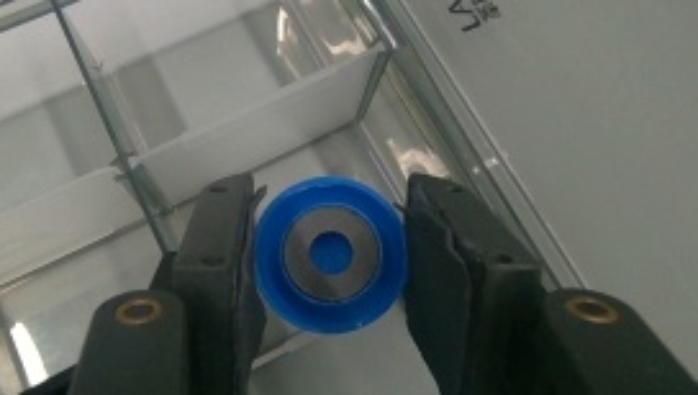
**Question:** Would you say the spot at [550, 196] lies more than 270 millimetres from where the camera is?
**Answer:** no

**Question:** Need depth of the small blue round spool near [329, 252] from the camera. [millimeters]
**Answer:** about 95 millimetres

**Question:** Which is farther from the spot the photo was taken from, the spot at [286, 178] or the dividers near [252, 134]?
**Answer:** the spot at [286, 178]

**Question:** Depth of the spot at [622, 191] from the viewer? [millimeters]
**Answer:** about 166 millimetres

